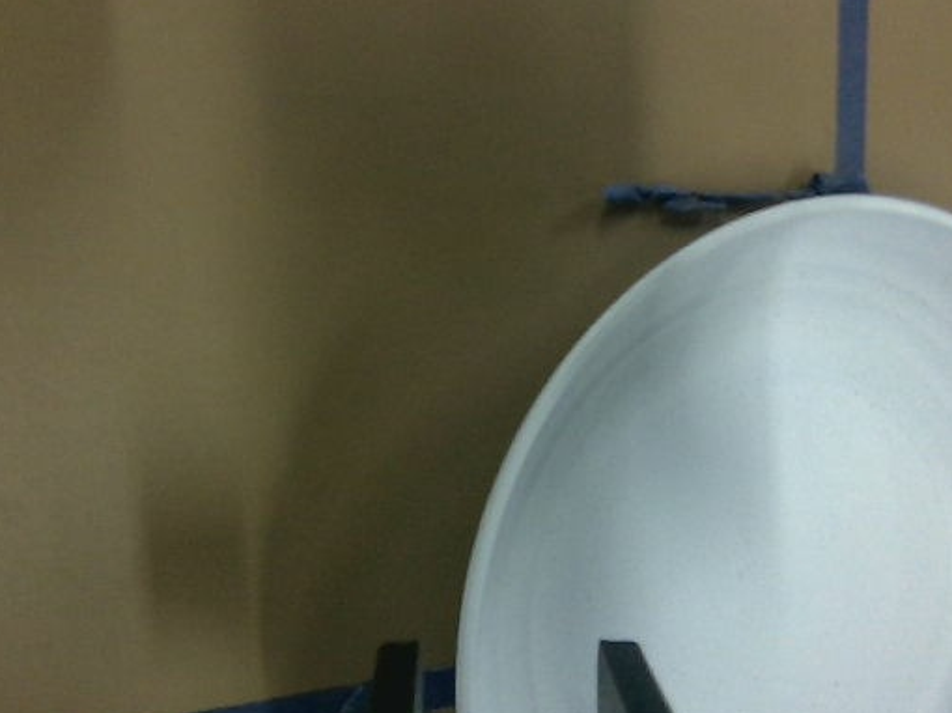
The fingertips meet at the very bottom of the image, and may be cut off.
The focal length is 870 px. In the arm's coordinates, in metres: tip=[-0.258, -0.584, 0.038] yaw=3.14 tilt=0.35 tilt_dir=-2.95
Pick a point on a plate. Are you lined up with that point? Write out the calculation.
Plate: at (766, 482)
Spot straight below the gripper: (462, 651)
Error right in the image ≈ 0.086 m
Error up in the image ≈ 0.028 m
Image right, in the arm's axes = (cos(yaw), sin(yaw)) = (cos(3.14), sin(3.14)) = (-1.000, 0.002)
Image up, in the arm's axes = (-sin(yaw), cos(yaw)) = (-0.002, -1.000)
Move = error right × image right + error up × image up = 0.086 × (-1.000, 0.002) + 0.028 × (-0.002, -1.000) = (-0.086, -0.028) m
Goal = tip + move = (-0.258, -0.584) + (-0.086, -0.028) = (-0.344, -0.612) m
Length of the move = √((-0.086)² + (-0.028)²) = 0.090 m
Lined up (within 0.02 m)? 0.090 ≥ 0.02, so no
